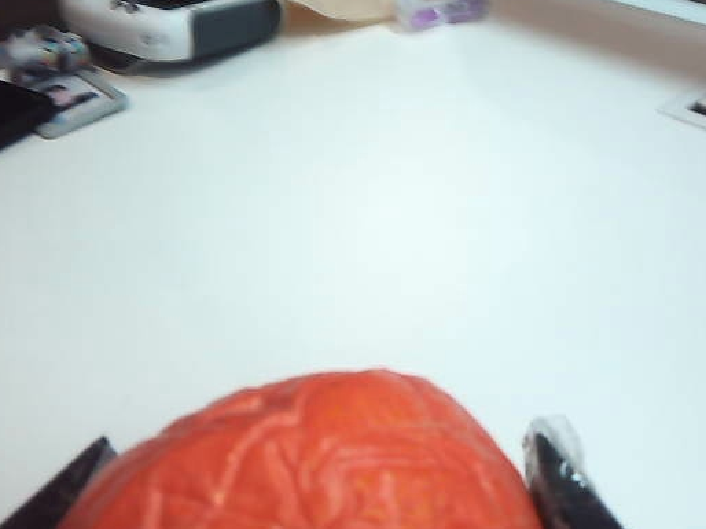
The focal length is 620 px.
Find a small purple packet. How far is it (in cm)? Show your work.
Pixel: (441, 8)
Edge pixels: (394, 4), (480, 19)
Span in pixels = √((480 - 394)² + (19 - 4)²) = 87 px
Actual span ≈ 8.3 cm
Depth = focal length · actual span / span in pixels = 620 · 8.3 / 87 = 59.1 cm
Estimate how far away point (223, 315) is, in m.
0.304
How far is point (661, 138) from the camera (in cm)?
40.4
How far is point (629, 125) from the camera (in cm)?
41.8
